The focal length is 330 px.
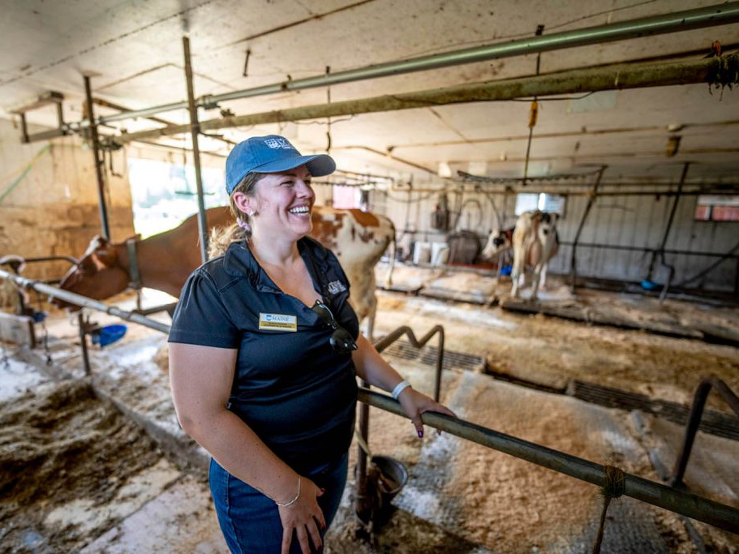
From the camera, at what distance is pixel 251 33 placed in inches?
105

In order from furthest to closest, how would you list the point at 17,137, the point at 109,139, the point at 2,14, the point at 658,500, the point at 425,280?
the point at 425,280, the point at 17,137, the point at 109,139, the point at 2,14, the point at 658,500

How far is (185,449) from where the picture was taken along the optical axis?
8.19ft

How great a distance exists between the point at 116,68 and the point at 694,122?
23.8 ft

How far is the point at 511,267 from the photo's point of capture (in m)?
9.95

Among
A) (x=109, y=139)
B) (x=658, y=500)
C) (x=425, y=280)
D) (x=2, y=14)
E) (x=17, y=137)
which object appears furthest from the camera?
(x=425, y=280)

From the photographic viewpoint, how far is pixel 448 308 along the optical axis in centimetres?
701

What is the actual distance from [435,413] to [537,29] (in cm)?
282

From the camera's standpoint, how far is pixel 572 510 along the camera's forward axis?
2.10 metres

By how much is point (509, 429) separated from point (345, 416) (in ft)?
7.33

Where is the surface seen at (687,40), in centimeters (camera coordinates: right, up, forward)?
(242, 180, 261)

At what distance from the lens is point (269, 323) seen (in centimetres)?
102

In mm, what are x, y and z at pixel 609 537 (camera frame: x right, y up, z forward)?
(1361, -1480, 1927)

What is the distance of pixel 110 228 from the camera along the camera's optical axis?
7345mm

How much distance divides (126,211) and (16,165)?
1945 millimetres

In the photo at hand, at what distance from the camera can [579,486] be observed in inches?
89.8

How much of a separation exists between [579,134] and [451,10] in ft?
14.2

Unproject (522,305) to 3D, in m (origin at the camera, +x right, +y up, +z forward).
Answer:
(3.09, -0.57, 6.82)

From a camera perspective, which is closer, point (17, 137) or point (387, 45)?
point (387, 45)

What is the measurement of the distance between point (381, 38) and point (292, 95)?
1880 millimetres

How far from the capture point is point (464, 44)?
2.77m

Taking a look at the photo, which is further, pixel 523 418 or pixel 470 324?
pixel 470 324

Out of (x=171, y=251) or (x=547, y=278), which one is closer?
(x=171, y=251)
